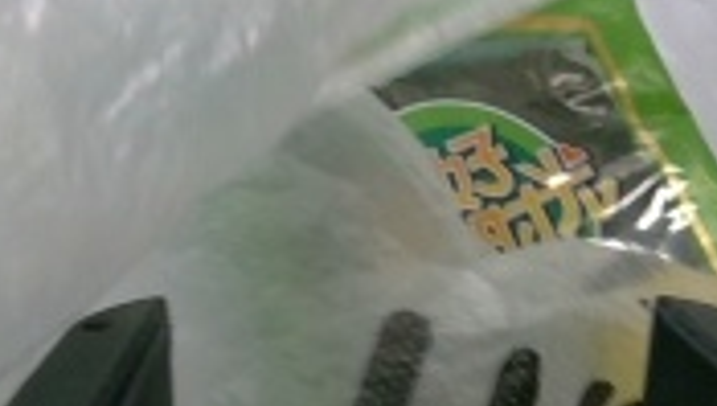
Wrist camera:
Operator: The green packet at x=563, y=141 to point x=362, y=395, how far (centimeters)? Round it. Return JSON.
Robot: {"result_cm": 7}
Operator: Point x=104, y=379 to point x=276, y=256, how far (centimeters)? Round it. Return JSON.
Robot: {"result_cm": 10}
Operator: Point x=297, y=395 to point x=608, y=383, how far (centimeters)? Round it. Return JSON.
Robot: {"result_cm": 6}
Operator: Point x=452, y=280 to point x=297, y=272, how far (centimeters)? Round it. Return JSON.
Robot: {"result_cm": 3}
Operator: Guess how far the green packet at x=563, y=141 is from the lens. Answer in centimeters. Round it. Return JSON.
Robot: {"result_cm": 19}
